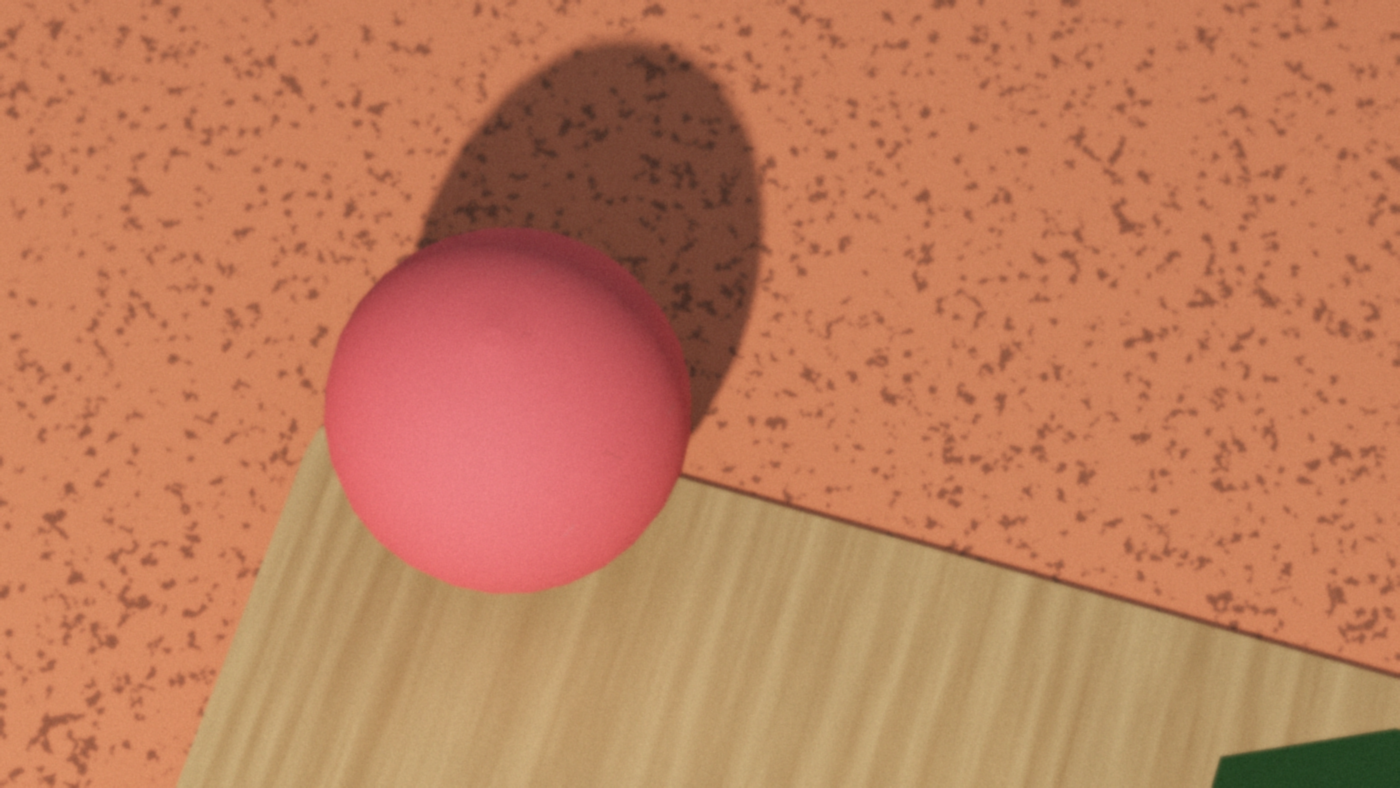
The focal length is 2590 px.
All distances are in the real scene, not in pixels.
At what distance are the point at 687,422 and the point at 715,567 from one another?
1.38 inches

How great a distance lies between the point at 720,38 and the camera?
460 mm

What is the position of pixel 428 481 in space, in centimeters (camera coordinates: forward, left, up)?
(37.7, 4.0, -1.3)

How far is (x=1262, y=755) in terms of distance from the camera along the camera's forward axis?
0.199 meters

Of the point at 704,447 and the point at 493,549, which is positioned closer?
the point at 493,549

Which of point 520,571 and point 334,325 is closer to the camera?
point 520,571

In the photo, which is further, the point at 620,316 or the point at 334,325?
the point at 334,325

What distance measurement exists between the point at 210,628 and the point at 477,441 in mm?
73

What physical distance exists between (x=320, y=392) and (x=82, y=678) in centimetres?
6.1

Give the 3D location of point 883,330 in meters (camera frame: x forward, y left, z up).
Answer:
(0.438, -0.031, 0.011)

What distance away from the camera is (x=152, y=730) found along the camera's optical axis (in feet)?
1.357

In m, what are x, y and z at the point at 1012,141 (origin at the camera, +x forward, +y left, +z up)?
(0.451, -0.054, 0.044)

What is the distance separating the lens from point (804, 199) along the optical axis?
44.7cm

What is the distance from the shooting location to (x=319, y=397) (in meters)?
0.435

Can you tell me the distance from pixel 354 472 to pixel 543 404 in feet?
0.108

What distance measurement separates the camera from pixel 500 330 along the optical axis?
37.5 centimetres

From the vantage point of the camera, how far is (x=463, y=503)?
1.236 ft

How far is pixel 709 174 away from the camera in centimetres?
44.9

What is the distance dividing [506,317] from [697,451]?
0.209 ft

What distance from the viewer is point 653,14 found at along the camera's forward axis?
1.514 feet

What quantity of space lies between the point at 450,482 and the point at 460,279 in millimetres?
30
